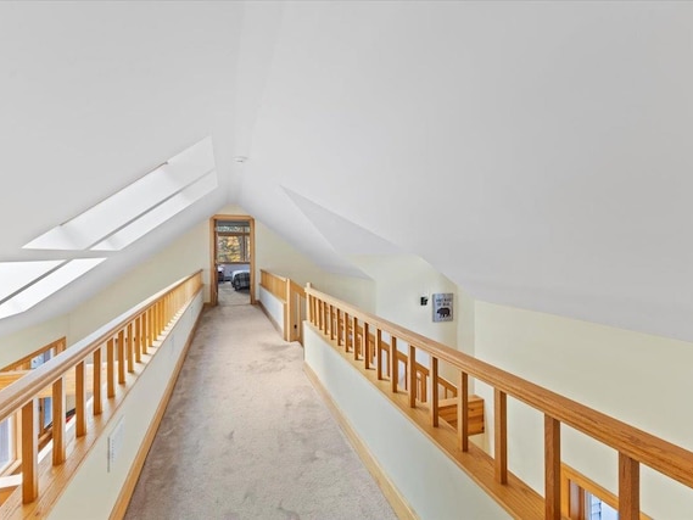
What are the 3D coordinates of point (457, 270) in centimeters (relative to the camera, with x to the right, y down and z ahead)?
(79, 8, 259)

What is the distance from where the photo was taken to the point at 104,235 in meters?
3.39

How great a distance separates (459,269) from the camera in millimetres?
2532

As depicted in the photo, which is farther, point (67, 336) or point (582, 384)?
point (67, 336)

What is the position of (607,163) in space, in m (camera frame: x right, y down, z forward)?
(0.71, -0.26, 1.00)

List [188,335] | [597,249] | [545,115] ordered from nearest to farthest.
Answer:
[545,115] → [597,249] → [188,335]

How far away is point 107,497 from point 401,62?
2024 millimetres

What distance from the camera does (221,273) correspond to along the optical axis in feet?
45.2

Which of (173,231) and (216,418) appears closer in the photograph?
(216,418)

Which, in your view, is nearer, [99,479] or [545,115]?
[545,115]

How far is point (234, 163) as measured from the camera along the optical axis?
3.80 meters

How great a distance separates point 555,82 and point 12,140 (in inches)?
66.0

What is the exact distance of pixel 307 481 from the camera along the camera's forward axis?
1.95m

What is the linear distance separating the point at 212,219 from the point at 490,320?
6555mm

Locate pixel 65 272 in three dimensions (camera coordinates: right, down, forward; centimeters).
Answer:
(-337, 14, 423)

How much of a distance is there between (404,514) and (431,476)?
0.34m

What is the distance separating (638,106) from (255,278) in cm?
778

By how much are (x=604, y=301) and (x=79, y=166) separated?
2581 millimetres

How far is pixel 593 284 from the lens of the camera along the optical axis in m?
1.62

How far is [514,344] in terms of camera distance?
272cm

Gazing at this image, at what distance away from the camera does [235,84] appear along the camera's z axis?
1.89 m

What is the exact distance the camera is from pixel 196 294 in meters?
6.32

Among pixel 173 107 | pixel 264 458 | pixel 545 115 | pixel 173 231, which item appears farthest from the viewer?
pixel 173 231
